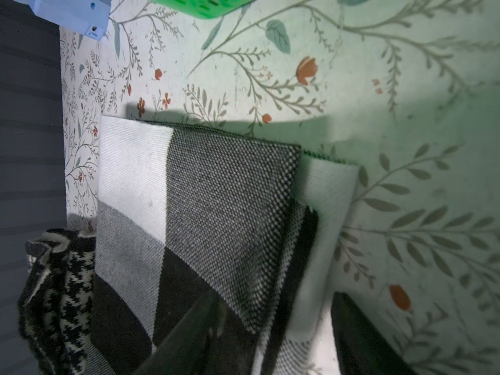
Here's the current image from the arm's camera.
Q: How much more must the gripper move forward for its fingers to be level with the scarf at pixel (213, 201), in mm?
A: 36 millimetres
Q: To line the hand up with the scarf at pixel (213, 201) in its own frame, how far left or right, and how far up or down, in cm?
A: left 3.6 centimetres and up 2.9 centimetres
